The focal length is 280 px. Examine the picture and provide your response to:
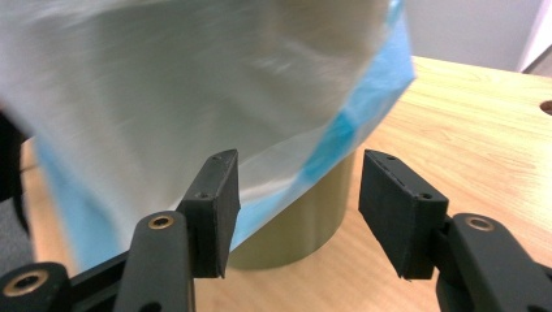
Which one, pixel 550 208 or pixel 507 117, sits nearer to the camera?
pixel 550 208

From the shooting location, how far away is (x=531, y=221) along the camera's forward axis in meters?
0.217

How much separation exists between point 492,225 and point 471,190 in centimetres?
21.9

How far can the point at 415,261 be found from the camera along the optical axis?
78mm

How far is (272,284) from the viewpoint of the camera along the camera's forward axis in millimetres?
205

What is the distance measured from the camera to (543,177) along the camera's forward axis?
0.820 ft

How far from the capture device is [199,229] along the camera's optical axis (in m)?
0.073

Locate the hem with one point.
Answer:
[337, 130]

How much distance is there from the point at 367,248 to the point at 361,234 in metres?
0.013

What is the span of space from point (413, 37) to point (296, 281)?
1829mm

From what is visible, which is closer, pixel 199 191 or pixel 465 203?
pixel 199 191

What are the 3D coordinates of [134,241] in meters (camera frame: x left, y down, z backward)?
(0.031, 0.019, -0.061)

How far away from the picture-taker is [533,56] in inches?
59.70

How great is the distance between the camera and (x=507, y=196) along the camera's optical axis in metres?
0.238

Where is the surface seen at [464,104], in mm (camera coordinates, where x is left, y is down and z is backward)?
(-241, -65, -359)

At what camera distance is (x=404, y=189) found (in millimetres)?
79

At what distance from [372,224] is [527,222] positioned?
0.200 meters

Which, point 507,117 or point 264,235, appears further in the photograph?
point 507,117

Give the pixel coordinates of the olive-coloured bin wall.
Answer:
(306, 215)
